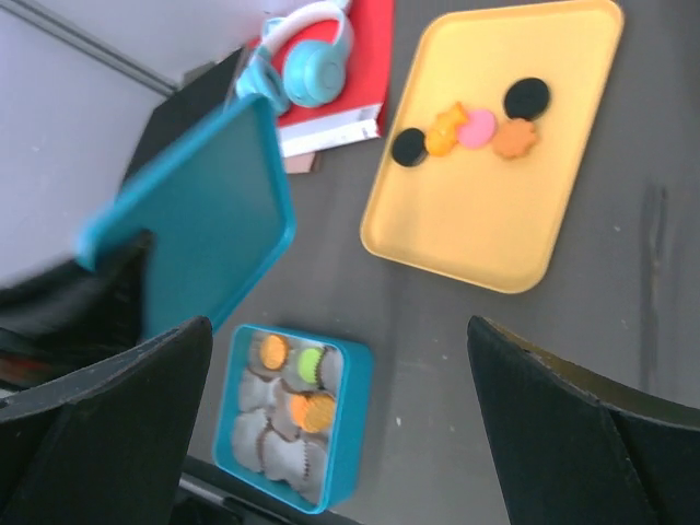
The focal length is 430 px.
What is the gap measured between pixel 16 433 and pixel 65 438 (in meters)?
0.011

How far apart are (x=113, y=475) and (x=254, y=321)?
55.1 cm

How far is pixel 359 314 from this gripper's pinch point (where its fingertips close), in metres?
0.379

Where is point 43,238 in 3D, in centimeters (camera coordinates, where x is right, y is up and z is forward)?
(-53.7, 4.7, 74.2)

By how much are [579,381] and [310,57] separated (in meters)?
0.549

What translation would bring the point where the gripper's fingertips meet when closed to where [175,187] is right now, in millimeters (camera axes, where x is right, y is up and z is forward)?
(-115, 74, 142)

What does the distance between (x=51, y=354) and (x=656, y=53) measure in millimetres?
524

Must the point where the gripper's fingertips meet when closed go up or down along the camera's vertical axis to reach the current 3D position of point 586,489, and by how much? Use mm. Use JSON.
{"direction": "down", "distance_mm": 20}

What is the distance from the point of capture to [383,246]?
1.707 ft

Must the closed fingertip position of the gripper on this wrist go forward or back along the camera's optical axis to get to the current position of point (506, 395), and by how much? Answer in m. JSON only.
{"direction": "back", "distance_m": 0.036}

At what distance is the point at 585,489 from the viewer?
77mm

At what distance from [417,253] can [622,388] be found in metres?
0.408

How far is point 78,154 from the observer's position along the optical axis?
78.6 centimetres

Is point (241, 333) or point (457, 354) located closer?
point (457, 354)

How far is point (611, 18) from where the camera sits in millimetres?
416

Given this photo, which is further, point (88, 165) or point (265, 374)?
point (88, 165)

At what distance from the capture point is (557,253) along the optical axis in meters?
0.410

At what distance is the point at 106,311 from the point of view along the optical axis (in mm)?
249

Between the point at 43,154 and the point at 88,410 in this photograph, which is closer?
the point at 88,410

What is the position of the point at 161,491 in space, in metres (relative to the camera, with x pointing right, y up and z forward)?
(-0.048, -0.057, 0.108)

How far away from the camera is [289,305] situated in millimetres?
593

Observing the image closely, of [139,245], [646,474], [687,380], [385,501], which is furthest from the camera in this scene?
[385,501]

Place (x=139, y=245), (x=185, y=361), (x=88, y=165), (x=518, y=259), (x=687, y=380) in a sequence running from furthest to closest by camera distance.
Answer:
1. (x=88, y=165)
2. (x=518, y=259)
3. (x=687, y=380)
4. (x=139, y=245)
5. (x=185, y=361)

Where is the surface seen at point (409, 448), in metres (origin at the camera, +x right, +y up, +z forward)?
(0.064, -0.197, 0.461)

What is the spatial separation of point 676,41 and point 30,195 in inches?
35.93

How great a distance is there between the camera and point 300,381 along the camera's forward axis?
0.530m

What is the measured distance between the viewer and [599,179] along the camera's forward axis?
39.9 cm
